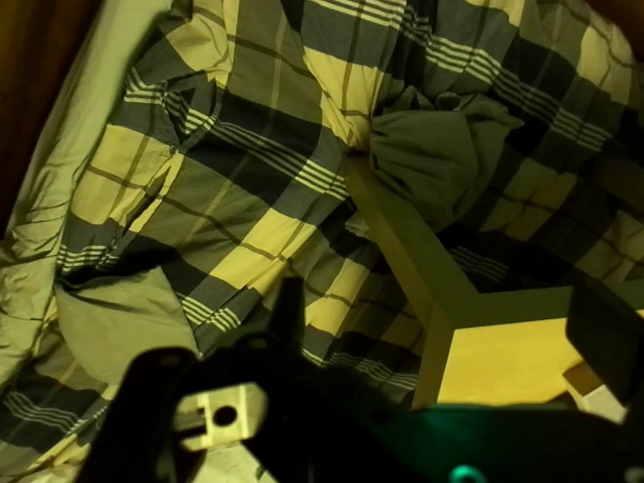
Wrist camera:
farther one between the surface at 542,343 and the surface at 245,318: surface at 245,318
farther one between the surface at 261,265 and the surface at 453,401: surface at 261,265
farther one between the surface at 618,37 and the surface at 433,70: surface at 618,37
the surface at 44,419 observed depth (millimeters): 889
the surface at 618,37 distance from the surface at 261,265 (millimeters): 744
